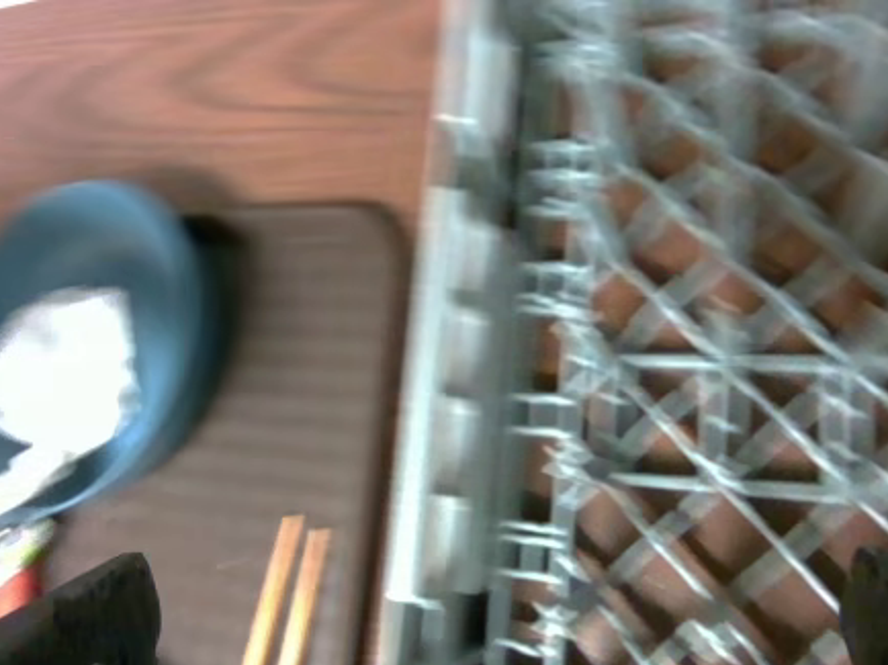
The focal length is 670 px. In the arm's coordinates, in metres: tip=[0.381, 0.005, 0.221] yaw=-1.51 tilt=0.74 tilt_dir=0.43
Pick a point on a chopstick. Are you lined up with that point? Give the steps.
Chopstick: pixel (291, 524)
Spot straight below the gripper: (658, 559)
Offset right in the picture ≈ -0.198 m
Offset up in the picture ≈ 0.014 m
Picture right, in the arm's axes = (cos(yaw), sin(yaw)) = (cos(-1.51), sin(-1.51)) = (0.061, -0.998)
Picture up, in the arm's axes = (-sin(yaw), cos(yaw)) = (0.998, 0.061)
Move = offset right × picture right + offset up × picture up = -0.198 × (0.061, -0.998) + 0.014 × (0.998, 0.061) = (0.002, 0.198) m
Target = tip + move = (0.381, 0.005) + (0.002, 0.198) = (0.383, 0.203) m
Length of the move = √(0.002² + 0.198²) = 0.198 m
Lined up (within 0.02 m)? 0.198 ≥ 0.02, so no
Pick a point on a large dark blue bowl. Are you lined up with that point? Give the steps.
Large dark blue bowl: pixel (95, 236)
Spot straight below the gripper: (658, 559)
Offset right in the picture ≈ -0.349 m
Offset up in the picture ≈ 0.196 m
Picture right, in the arm's axes = (cos(yaw), sin(yaw)) = (cos(-1.51), sin(-1.51)) = (0.061, -0.998)
Picture up, in the arm's axes = (-sin(yaw), cos(yaw)) = (0.998, 0.061)
Move = offset right × picture right + offset up × picture up = -0.349 × (0.061, -0.998) + 0.196 × (0.998, 0.061) = (0.174, 0.360) m
Target = tip + move = (0.381, 0.005) + (0.174, 0.360) = (0.555, 0.365) m
Length of the move = √(0.174² + 0.360²) = 0.400 m
Lined up (within 0.02 m)? 0.400 ≥ 0.02, so no
